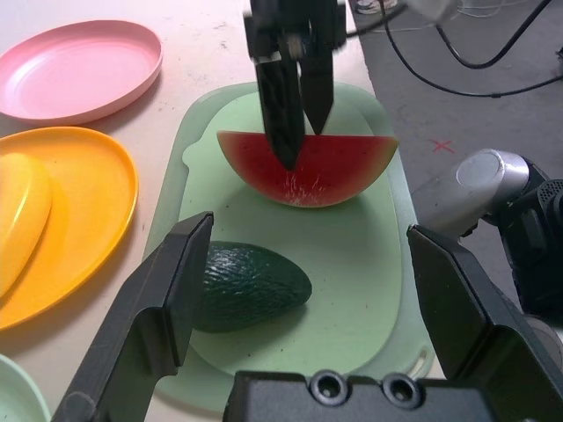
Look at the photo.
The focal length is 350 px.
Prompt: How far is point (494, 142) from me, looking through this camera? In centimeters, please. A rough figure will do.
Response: Depth: 137 centimeters.

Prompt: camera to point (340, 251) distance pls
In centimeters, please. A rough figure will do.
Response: It's about 27 centimeters away.

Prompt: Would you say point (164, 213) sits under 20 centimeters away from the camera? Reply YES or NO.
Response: NO

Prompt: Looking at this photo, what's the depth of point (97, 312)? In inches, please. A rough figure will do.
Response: Roughly 10 inches from the viewpoint.

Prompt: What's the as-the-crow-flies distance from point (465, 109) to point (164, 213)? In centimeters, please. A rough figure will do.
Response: Estimated: 155 centimeters.

